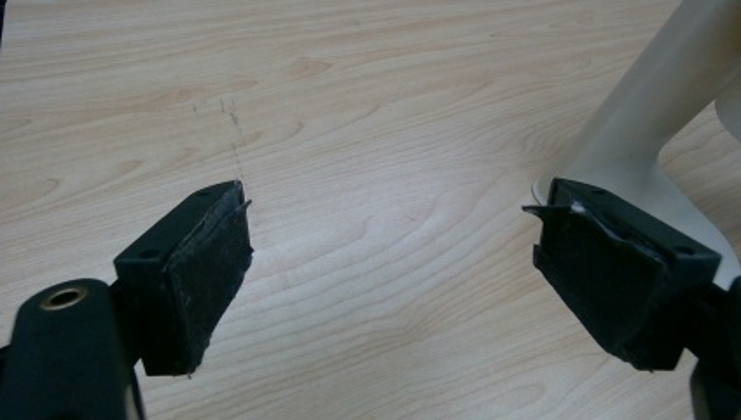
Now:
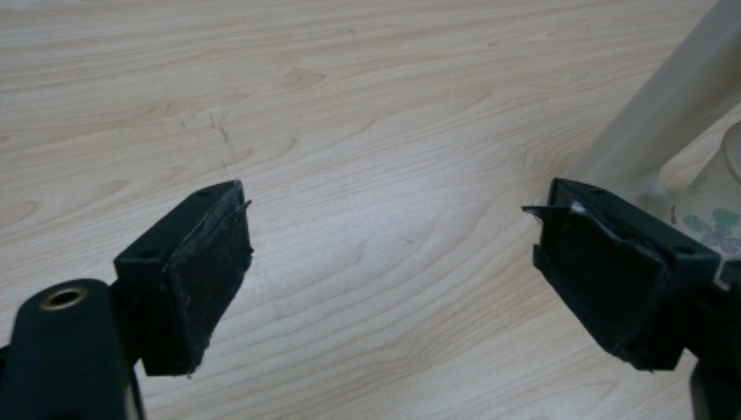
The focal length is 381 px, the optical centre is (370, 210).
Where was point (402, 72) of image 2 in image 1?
[406, 61]
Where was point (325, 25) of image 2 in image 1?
[332, 17]
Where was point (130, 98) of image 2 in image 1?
[144, 85]
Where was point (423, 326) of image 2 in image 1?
[424, 297]
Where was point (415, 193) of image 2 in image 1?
[417, 174]
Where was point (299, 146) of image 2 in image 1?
[306, 129]
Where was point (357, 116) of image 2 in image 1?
[361, 102]
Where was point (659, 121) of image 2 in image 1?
[651, 95]
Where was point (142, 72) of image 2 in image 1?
[156, 61]
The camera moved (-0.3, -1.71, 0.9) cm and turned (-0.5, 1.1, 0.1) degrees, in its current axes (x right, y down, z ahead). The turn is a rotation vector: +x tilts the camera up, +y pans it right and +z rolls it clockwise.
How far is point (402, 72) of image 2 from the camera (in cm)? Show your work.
Match in image 1: (406, 61)
Lens distortion: small
With the camera's turn undone = (406, 61) rotated by (0.5, -1.1, -0.1) degrees = (398, 57)
Shift in y = 57 − 72 = -15 px
Pixels from centre = 57 − 210 = -153 px
Depth = (focal length × move down − pixels from centre × move ahead) ÷ shift = (381 × (-1.71) − (-153) × 0.9) ÷ (-15) = (-651.51 − (-137.7)) ÷ (-15) = -513.81 ÷ (-15) = 34.3 cm
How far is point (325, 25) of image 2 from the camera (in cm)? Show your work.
Match in image 1: (332, 17)
Lens distortion: small
With the camera's turn undone = (332, 17) rotated by (0.5, -1.1, -0.1) degrees = (324, 12)
Shift in y = 12 − 25 = -13 px
Pixels from centre = 12 − 210 = -198 px
Depth = (focal length × move down − pixels from centre × move ahead) ÷ shift = (381 × (-1.71) − (-198) × 0.9) ÷ (-13) = (-651.51 − (-178.2)) ÷ (-13) = -473.31 ÷ (-13) = 36.4 cm
